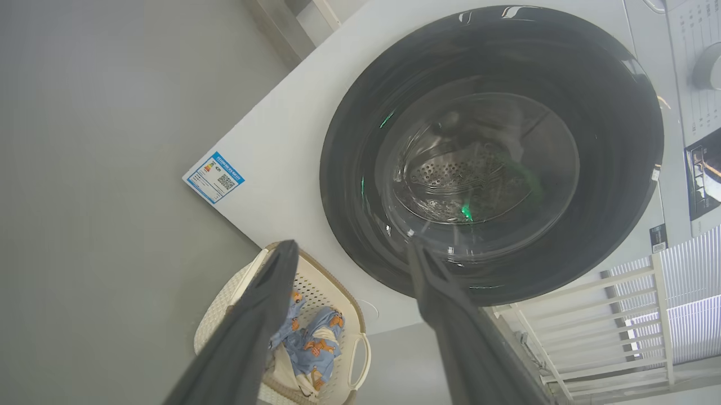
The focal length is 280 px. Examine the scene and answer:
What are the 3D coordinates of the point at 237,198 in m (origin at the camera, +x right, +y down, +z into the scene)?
(-0.229, 0.005, 0.521)

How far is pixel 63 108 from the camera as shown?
424mm

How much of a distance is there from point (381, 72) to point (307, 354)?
0.485 m

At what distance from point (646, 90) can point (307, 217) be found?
51.6 cm

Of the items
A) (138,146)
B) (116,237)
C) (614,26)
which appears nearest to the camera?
(614,26)

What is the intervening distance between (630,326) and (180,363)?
231.3 cm

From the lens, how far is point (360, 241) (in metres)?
0.496

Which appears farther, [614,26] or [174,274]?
[174,274]

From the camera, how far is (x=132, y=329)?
38.1 centimetres

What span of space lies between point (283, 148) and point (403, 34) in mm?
241

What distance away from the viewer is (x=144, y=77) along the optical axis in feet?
1.895

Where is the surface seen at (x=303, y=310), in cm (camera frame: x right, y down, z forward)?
(-12.4, 25.2, 61.1)

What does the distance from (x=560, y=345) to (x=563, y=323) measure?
0.806ft

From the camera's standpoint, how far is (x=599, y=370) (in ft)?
6.101

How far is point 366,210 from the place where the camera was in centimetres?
46.8

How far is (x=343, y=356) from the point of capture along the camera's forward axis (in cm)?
54.9

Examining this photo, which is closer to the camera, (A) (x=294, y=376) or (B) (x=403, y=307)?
(A) (x=294, y=376)

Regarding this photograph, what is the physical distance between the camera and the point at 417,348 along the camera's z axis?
99.5 centimetres

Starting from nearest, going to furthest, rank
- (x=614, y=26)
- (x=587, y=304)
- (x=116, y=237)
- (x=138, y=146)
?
1. (x=614, y=26)
2. (x=116, y=237)
3. (x=138, y=146)
4. (x=587, y=304)

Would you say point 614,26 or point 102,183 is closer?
point 614,26

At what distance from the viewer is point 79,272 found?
360mm

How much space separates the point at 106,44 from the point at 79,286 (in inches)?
19.05

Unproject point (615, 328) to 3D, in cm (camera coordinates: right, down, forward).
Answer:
(157.2, 81.5, 163.0)
